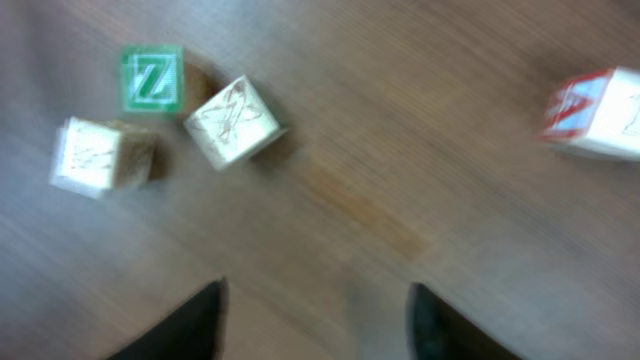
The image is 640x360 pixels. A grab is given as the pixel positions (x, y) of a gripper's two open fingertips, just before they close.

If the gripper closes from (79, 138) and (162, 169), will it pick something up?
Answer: Yes

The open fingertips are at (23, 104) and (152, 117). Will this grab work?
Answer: No

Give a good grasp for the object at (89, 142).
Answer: [[61, 126], [182, 182]]

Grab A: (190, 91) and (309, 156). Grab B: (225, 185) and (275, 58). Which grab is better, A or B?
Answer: B

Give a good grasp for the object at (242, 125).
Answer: [[234, 196], [261, 43]]

